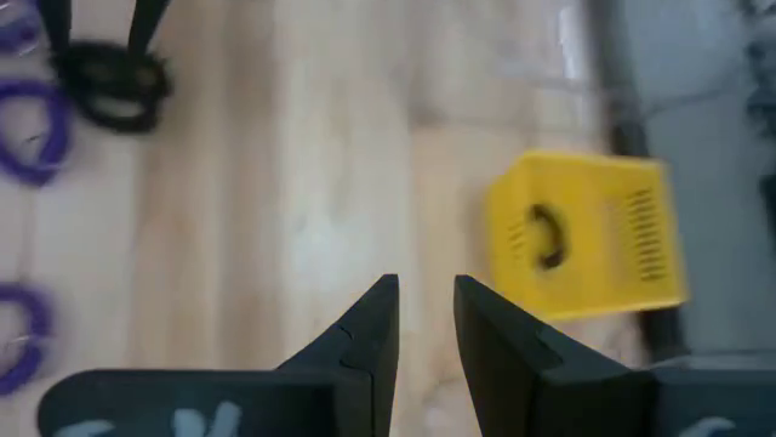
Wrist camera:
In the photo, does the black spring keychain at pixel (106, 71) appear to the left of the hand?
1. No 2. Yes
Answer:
2
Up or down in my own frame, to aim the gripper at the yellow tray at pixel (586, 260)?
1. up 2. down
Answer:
2
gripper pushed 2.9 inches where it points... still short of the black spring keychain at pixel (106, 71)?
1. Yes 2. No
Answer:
1
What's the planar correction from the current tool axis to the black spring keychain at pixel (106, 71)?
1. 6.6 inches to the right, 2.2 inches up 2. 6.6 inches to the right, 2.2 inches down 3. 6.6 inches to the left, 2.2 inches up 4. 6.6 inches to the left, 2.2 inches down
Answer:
3
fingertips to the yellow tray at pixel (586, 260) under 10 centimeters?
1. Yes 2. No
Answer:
2
